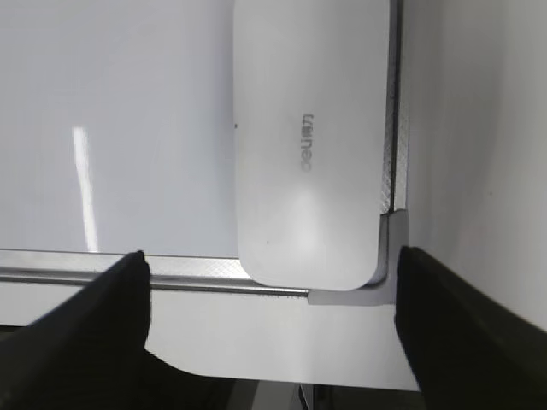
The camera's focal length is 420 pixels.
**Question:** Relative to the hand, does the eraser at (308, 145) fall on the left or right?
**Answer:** Right

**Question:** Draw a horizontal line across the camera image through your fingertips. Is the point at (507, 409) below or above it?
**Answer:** Below

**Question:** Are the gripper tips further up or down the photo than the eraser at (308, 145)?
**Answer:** Down

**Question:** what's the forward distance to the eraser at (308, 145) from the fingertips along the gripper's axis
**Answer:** About 7 centimetres

